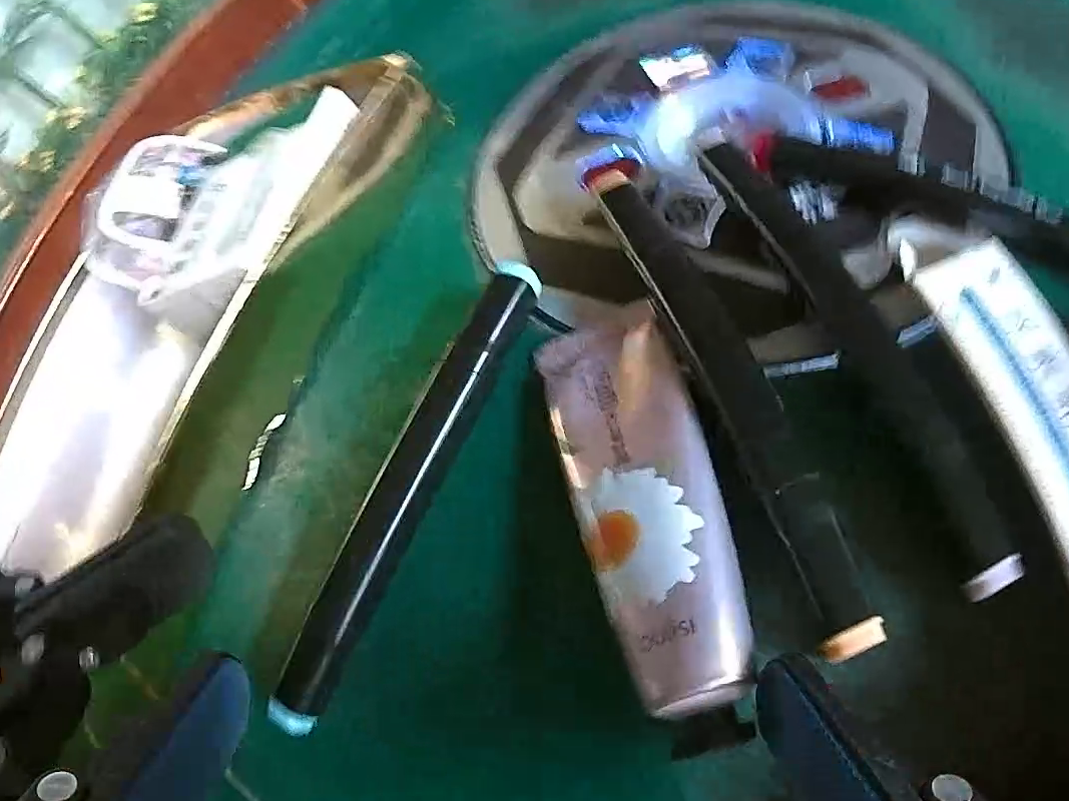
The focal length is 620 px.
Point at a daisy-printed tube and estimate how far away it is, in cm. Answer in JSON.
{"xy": [652, 521], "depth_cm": 12.5}
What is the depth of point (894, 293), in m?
0.131
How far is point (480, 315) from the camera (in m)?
0.169
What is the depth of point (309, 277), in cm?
19.6
